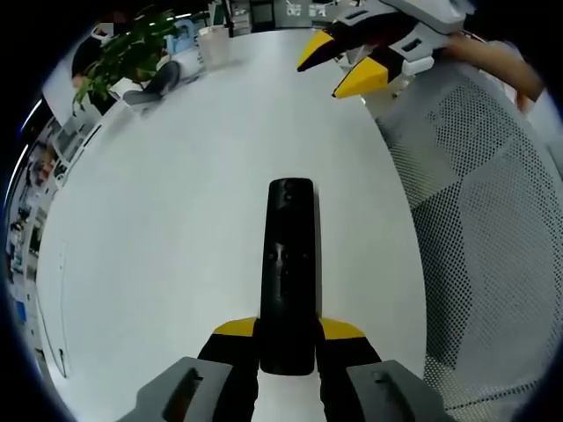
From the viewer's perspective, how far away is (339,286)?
13.5cm

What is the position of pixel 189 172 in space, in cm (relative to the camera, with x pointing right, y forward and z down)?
(-11.8, 18.5, -6.4)

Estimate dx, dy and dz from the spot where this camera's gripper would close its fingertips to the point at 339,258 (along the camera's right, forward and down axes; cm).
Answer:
(4.1, 1.9, -2.6)

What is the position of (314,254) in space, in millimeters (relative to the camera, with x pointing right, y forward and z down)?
(15, 126, 18)

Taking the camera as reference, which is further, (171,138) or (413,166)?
(171,138)

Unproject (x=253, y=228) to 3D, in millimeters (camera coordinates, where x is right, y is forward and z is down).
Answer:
(-32, 156, 0)

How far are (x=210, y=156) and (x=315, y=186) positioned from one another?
127mm

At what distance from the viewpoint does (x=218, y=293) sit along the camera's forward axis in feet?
0.444

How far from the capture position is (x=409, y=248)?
142mm

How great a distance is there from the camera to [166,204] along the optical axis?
170 mm

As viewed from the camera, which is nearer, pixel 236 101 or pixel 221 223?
pixel 221 223

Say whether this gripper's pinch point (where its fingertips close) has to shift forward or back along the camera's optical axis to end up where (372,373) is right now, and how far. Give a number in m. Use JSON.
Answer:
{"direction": "back", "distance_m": 0.075}

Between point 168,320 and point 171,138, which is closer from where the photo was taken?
point 168,320

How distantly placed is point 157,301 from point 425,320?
243 millimetres

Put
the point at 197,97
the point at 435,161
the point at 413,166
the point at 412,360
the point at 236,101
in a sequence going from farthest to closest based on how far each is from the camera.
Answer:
1. the point at 197,97
2. the point at 236,101
3. the point at 413,166
4. the point at 435,161
5. the point at 412,360

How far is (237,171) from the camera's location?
180mm

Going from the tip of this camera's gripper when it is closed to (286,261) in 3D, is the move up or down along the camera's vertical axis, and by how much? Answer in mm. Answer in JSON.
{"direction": "up", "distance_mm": 29}

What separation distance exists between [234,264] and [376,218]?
128mm

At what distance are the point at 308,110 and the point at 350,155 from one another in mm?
100

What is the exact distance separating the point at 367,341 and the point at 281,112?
10.40 inches

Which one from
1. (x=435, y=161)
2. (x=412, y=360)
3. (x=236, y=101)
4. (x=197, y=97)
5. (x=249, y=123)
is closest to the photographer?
(x=412, y=360)

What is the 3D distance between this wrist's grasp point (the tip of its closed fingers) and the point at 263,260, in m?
0.033

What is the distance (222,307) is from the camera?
13.1 cm

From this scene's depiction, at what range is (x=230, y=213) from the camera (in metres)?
0.162

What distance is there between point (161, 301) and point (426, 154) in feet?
1.038

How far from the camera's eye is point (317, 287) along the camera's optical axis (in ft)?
0.444

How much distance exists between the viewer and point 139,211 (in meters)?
0.170
